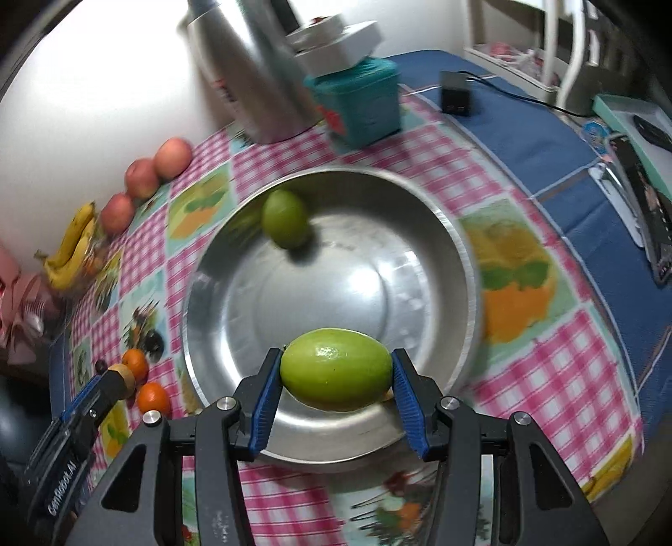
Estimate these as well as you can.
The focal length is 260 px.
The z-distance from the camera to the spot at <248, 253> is 23.4 centimetres.
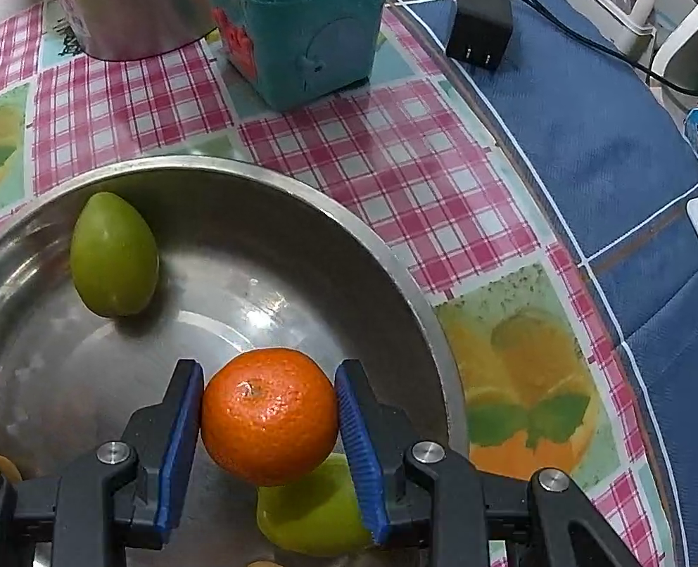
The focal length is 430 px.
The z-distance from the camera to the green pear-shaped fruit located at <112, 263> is 15.0 centimetres.
